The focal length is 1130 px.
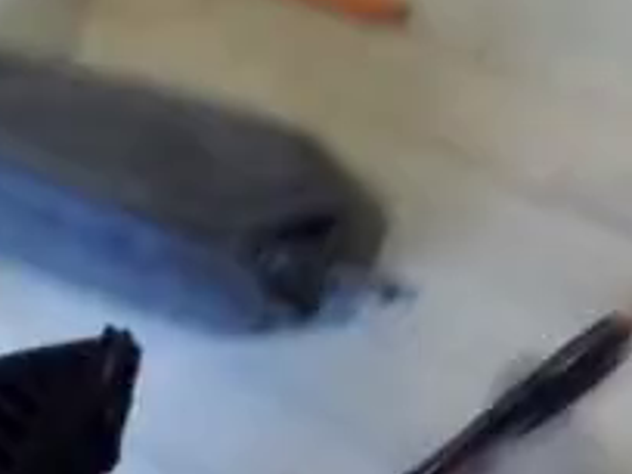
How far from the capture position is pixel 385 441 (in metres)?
0.414

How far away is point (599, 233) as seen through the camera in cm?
39.4

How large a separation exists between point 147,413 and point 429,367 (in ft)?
0.386

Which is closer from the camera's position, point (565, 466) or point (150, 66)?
point (565, 466)

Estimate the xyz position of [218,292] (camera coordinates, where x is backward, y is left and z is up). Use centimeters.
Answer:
(-37.2, 3.2, -1.8)

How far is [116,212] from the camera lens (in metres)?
0.359

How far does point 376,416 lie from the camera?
0.417 m

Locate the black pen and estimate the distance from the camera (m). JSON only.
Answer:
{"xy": [494, 429], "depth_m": 0.394}

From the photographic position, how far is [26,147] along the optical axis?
1.204 feet

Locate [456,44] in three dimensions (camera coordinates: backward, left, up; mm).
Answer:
(-422, -53, 71)

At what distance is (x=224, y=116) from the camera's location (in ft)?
1.358

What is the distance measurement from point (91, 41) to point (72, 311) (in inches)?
4.40

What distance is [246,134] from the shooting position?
0.402m

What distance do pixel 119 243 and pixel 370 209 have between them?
0.103m

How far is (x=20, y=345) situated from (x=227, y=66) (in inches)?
5.68

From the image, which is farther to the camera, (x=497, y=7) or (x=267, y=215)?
(x=497, y=7)

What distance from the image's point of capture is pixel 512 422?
39.2cm
